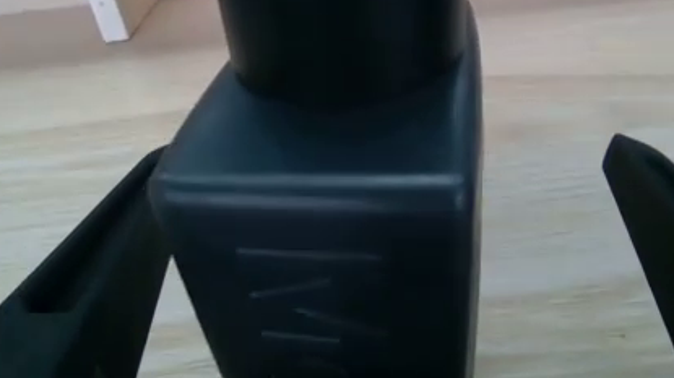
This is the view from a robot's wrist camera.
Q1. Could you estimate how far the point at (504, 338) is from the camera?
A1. 14.0cm.

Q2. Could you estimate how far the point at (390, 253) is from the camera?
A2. 5.9cm.

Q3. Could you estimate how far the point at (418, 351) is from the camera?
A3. 6.9cm.

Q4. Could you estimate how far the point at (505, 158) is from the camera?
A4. 20.3cm.

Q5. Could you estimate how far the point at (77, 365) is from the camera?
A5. 7.5cm.

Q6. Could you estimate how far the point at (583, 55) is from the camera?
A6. 26.5cm.

